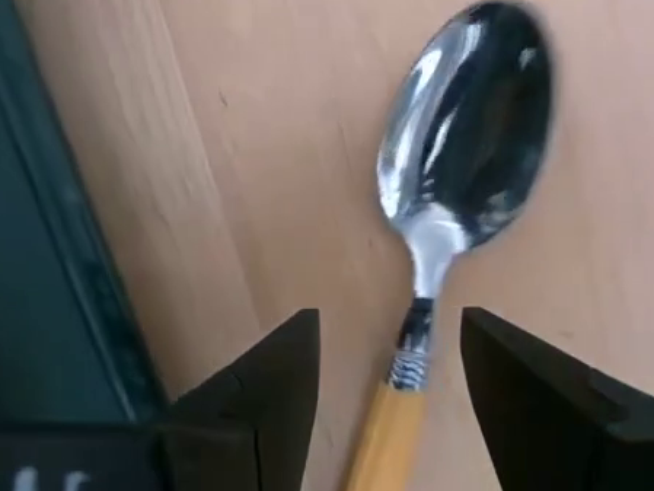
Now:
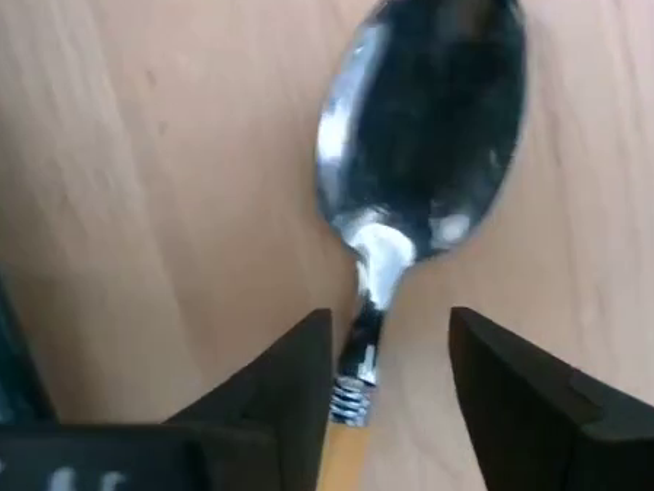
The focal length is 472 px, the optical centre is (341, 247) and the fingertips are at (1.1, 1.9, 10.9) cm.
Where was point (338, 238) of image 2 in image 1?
[396, 232]
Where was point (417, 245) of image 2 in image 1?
[464, 237]
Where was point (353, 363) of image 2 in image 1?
[409, 339]
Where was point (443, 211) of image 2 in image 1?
[485, 208]
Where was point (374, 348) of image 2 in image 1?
[427, 328]
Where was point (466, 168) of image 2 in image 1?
[504, 169]
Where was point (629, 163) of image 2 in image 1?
[637, 161]
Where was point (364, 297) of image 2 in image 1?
[419, 283]
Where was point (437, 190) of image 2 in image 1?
[480, 189]
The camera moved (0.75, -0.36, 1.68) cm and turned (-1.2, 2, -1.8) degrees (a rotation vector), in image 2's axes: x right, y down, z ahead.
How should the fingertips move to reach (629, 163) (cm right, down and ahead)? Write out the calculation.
Match in image 1: (637, 161)
Lens distortion: small
Without the rotation = (637, 161) rotated by (1.2, -2, 1.8) degrees = (618, 162)
Shift in x = 618 - 629 = -11 px
Pixels from centre = 618 - 341 = 277 px
Depth = (focal length × move right - pixels from centre × move ahead) / shift = (472 × 0.75 - 277 × 1.68) / (-11) = (354 - 465.36) / (-11) = -111.36 / (-11) = 10.1 cm
Right of the camera = (x - centre x) × depth / focal length = (629 - 341) × 10.1 / 472 = 6.2 cm
Down from the camera = (y - centre y) × depth / focal length = (163 - 247) × 10.1 / 472 = -1.8 cm
Offset = (right, down, depth) - fingertips = (6.2, -1.8, 10.1) - (1.1, 1.9, 10.9) = (5.1, -3.7, -0.8) cm
Between the fingers? no
